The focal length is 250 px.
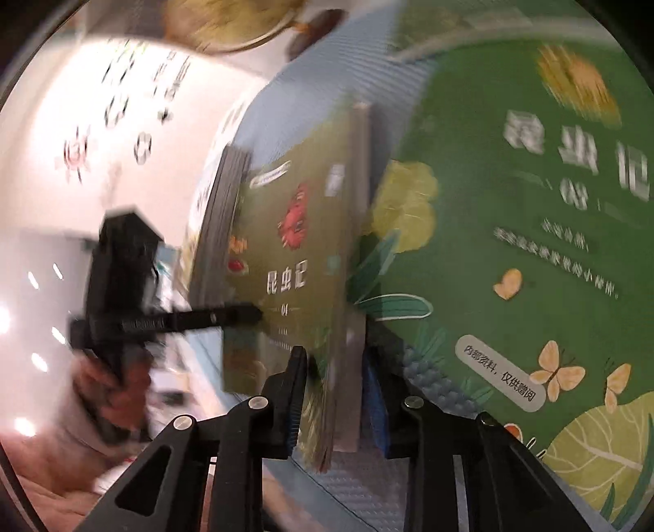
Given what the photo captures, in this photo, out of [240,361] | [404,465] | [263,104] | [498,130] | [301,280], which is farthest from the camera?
[263,104]

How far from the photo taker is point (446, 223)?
91mm

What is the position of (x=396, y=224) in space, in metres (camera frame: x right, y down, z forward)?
(0.030, -0.029, 0.110)

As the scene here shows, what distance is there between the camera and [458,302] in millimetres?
85

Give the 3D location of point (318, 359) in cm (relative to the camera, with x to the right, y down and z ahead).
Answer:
(-0.5, 3.4, 11.9)

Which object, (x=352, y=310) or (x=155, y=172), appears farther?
(x=155, y=172)

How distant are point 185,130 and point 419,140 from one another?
1.737 m

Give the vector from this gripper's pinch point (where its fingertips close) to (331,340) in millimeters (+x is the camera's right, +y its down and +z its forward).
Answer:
(0, -13, -14)

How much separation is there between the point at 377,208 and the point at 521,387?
101 millimetres

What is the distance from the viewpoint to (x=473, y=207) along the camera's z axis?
82mm

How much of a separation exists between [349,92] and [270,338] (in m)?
0.193

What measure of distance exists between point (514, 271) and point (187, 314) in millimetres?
179

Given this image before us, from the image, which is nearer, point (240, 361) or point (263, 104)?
point (240, 361)

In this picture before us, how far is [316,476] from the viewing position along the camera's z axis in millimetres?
131

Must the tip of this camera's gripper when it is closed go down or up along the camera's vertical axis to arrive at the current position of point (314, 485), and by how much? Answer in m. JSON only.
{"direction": "down", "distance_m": 0.093}

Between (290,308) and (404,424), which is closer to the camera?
(404,424)

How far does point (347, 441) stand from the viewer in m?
0.114

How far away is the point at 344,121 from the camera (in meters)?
0.135

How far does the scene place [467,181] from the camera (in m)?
0.084

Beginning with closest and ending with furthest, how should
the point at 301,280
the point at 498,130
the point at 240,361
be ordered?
the point at 498,130 → the point at 301,280 → the point at 240,361

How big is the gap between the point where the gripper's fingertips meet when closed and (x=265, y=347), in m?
0.065

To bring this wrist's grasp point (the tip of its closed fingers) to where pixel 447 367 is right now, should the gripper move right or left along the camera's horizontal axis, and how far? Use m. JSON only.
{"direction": "right", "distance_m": 0.044}

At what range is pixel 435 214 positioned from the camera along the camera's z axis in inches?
3.74

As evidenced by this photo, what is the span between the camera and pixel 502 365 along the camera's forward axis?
6.9 centimetres

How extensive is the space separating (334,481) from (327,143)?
212 millimetres

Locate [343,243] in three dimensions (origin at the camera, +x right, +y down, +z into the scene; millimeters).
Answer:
(7, -23, 125)

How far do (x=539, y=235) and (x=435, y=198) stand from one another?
4.7cm
